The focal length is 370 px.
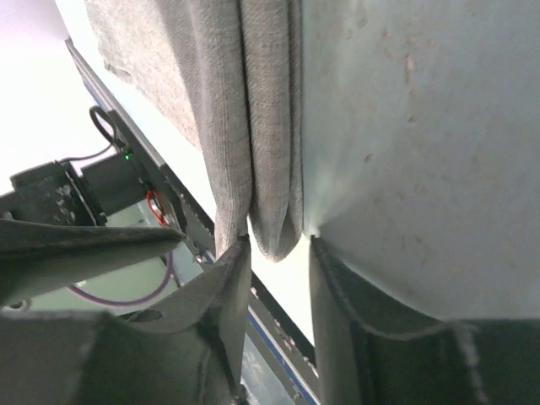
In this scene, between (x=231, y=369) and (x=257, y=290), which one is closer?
(x=231, y=369)

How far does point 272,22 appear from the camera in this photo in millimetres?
93

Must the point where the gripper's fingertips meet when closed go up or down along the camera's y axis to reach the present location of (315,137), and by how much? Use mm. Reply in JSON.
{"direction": "up", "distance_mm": 38}

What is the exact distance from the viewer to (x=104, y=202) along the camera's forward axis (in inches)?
15.90

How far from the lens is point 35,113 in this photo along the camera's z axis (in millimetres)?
625

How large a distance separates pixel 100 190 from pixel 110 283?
0.475 metres

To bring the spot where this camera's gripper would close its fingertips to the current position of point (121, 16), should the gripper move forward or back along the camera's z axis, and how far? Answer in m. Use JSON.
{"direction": "forward", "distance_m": 0.074}

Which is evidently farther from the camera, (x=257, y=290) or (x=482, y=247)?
(x=257, y=290)

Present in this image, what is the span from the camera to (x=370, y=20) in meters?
0.077

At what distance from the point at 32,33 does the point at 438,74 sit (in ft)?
2.180

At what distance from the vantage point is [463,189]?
7.6cm

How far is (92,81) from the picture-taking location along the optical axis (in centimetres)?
50.9

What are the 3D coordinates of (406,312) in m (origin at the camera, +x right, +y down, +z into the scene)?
(0.029, 0.023, 0.075)

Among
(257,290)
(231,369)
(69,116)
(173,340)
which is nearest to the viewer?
(173,340)

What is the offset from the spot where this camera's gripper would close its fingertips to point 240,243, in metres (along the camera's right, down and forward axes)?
(-0.014, -0.002, -0.017)

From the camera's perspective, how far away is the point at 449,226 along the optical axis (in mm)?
85

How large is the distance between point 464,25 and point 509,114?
0.017 metres

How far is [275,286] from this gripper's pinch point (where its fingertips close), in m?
0.092

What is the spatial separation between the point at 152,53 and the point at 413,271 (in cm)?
18.4

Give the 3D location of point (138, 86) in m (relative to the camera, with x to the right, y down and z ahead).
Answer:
(-0.093, -0.083, 0.261)

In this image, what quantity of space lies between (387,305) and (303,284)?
0.363 feet

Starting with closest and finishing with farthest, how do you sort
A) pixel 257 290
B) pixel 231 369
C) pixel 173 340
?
pixel 173 340 → pixel 231 369 → pixel 257 290

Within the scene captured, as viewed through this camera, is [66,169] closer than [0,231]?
No

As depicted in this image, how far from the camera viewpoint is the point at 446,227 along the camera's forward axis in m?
0.086

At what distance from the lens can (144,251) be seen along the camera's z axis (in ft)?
0.457

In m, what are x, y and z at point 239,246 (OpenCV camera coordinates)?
(-0.011, 0.016, 0.128)

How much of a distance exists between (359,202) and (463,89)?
0.169ft
